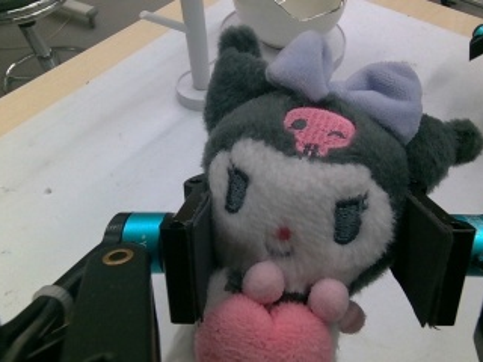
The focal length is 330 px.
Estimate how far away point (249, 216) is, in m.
0.078
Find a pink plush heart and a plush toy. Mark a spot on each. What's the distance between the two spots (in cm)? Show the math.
Pink plush heart: at (248, 334), depth ≈ 6.9 cm
Plush toy: at (323, 145), depth ≈ 7.7 cm
Gap across the image ≈ 4.4 cm
Depth gap = 7.7 - 6.9 = 0.8 cm
Distance = √(gap across the image² + depth gap²) = √(4.4² + 0.8²) = 4.5 cm
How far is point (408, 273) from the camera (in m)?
0.082
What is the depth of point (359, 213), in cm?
7.6
